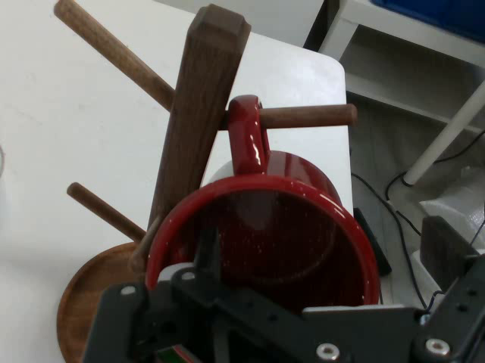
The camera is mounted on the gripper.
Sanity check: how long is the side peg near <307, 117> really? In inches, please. Somewhere around 1.6 in.
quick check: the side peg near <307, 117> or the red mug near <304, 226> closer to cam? It's the side peg.
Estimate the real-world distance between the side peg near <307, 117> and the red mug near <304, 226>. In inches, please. That's roughly 3.2 in.
